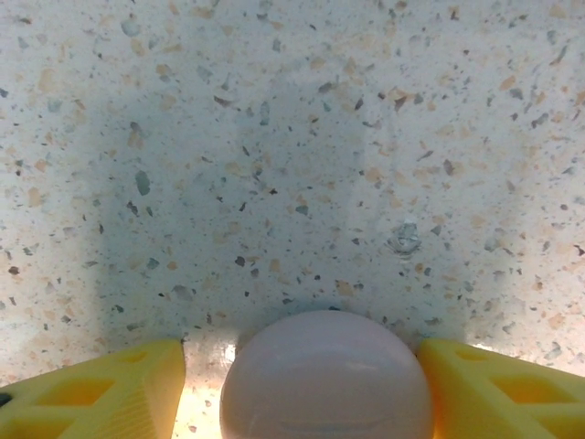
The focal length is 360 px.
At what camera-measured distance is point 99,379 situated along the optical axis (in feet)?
0.232

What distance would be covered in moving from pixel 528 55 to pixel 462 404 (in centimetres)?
7.5

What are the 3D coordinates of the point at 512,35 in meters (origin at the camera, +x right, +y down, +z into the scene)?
(0.047, -0.040, 0.076)

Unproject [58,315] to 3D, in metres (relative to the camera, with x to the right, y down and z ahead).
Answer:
(-0.061, 0.024, 0.092)

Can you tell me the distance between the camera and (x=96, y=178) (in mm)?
84

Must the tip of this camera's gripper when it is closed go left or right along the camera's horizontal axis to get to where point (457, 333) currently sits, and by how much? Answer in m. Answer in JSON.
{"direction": "right", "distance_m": 0.041}

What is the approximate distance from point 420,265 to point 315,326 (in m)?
0.031

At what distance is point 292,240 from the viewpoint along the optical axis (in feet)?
0.284

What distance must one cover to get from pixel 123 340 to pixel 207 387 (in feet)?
0.083

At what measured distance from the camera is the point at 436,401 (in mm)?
85

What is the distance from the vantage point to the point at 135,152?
0.270 feet

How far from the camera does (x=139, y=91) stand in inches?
3.13

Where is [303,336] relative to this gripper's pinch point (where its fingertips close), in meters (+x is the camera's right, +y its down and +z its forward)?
(0.001, -0.011, -0.017)

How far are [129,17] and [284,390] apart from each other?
0.085m

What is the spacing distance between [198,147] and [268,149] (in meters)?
0.016

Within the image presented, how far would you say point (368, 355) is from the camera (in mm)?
73

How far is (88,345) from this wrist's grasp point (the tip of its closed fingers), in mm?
56

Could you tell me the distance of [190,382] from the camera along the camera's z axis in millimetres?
96

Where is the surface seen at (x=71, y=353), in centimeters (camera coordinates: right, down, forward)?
(-5.9, 3.5, 9.4)

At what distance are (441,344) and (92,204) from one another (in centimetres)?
9.0

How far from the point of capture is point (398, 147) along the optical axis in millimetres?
81
